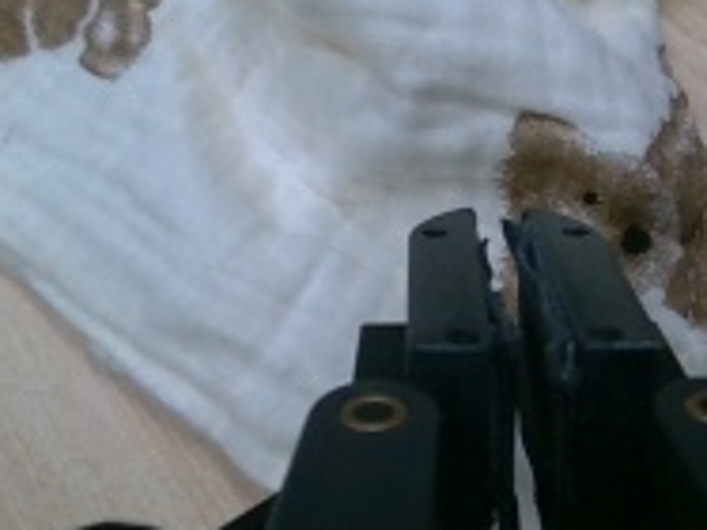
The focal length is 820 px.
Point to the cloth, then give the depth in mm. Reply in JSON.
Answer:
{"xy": [255, 123], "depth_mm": 158}

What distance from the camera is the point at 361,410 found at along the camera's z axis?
0.070 metres

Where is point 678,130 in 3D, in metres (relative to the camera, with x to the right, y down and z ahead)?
(0.058, -0.024, 0.141)

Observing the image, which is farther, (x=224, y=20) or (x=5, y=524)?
(x=224, y=20)

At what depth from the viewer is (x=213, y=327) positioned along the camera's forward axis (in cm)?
14.5

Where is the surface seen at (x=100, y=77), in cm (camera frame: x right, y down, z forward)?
(-5.1, -3.9, 17.2)

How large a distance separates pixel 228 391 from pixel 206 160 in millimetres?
46

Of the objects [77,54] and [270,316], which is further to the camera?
[77,54]

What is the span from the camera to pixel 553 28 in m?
0.140

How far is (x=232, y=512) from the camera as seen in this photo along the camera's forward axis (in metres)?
0.131

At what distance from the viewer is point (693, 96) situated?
146 mm

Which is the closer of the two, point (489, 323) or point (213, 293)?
point (489, 323)

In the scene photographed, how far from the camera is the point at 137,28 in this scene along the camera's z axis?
0.175m

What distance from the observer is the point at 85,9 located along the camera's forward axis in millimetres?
179

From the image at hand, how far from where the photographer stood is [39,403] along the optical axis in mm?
145

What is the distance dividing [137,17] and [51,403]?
82 millimetres

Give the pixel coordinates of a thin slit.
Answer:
(500,236)
